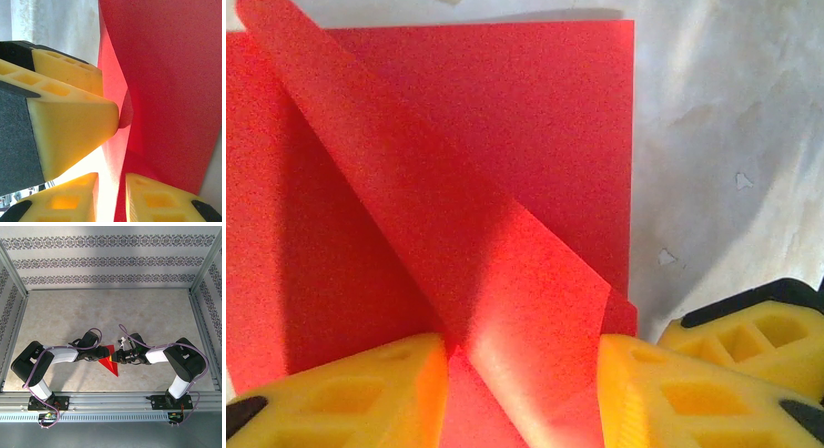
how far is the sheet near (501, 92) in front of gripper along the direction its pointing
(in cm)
2.2
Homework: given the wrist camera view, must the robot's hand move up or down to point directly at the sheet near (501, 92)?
up
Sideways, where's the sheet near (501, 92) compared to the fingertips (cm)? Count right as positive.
-0.4
